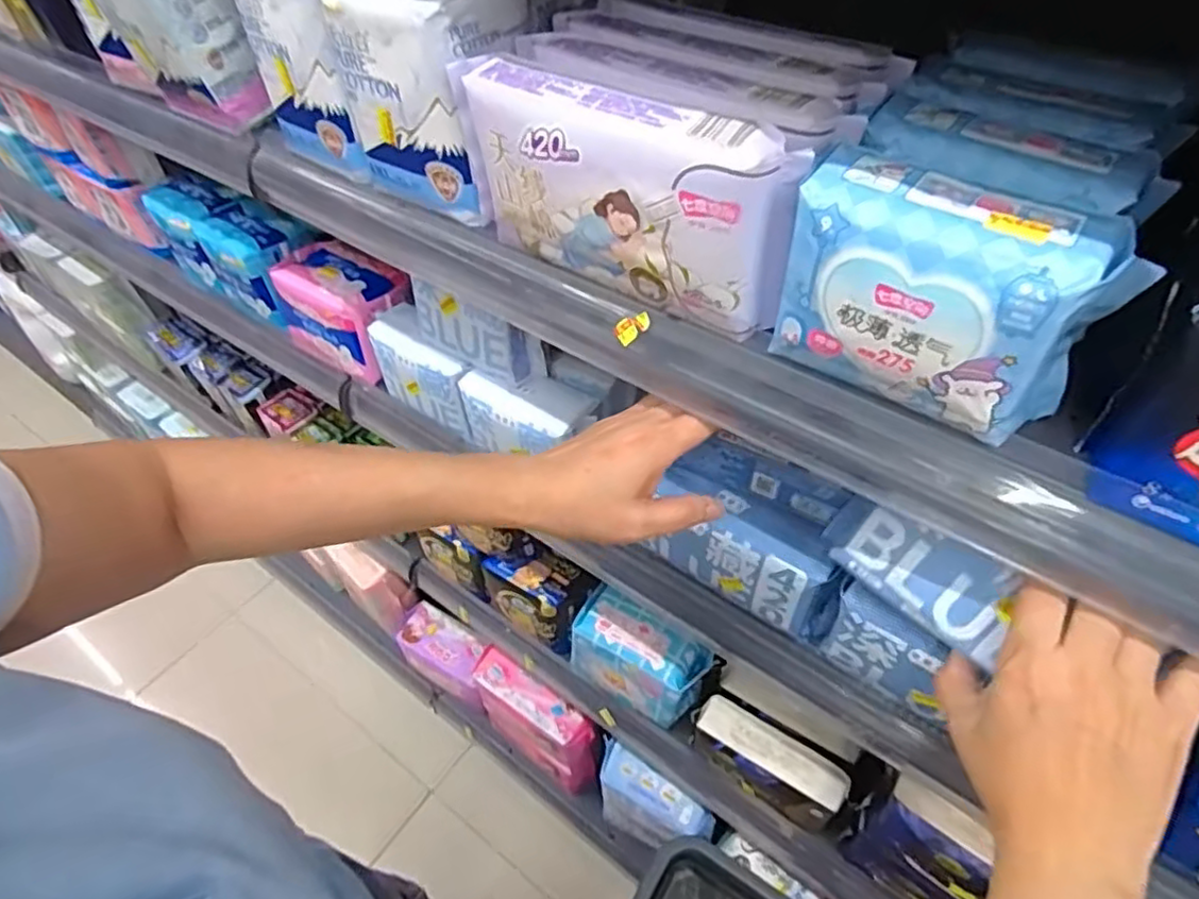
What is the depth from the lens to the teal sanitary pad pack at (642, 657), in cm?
76.8
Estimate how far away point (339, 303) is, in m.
0.659
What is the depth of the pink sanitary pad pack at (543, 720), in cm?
101.9
